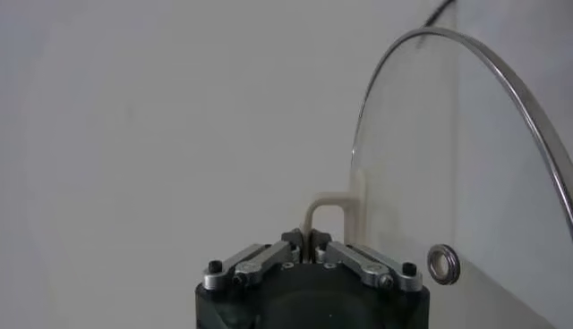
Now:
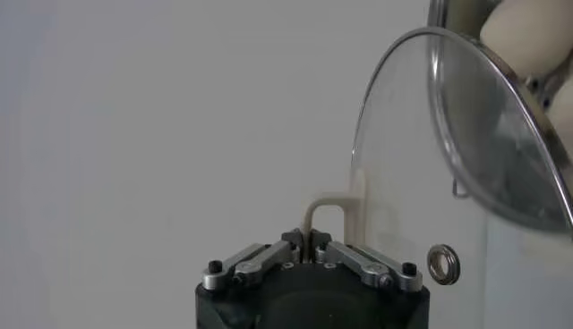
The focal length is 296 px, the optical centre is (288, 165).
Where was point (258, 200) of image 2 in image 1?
[216, 74]
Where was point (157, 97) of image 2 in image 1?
out of view
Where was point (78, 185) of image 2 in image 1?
[31, 77]
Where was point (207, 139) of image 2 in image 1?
[159, 13]
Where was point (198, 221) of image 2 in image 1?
[157, 103]
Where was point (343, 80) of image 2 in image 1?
out of view
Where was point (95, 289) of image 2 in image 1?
[59, 187]
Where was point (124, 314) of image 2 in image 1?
[90, 211]
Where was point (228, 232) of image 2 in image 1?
[189, 113]
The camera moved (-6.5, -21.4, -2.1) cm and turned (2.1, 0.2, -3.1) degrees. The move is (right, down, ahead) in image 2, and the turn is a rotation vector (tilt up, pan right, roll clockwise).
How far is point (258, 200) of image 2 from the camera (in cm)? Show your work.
In image 1: (216, 74)
Lens distortion: small
With the camera's turn undone = (216, 74) rotated by (-2.1, -0.2, 3.1) degrees = (220, 82)
Shift in y = 82 − 200 = -118 px
Pixels from centre = 82 − 165 = -83 px
Depth = (focal length × move down − pixels from centre × move ahead) / shift = (296 × (-21.4) − (-83) × (-2.1)) / (-118) = (-6334.4 − 174.3) / (-118) = -6508.7 / (-118) = 55.2 cm
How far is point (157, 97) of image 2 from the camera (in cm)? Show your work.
In image 1: out of view, so can't triangulate
Estimated depth ≈ 54.9 cm
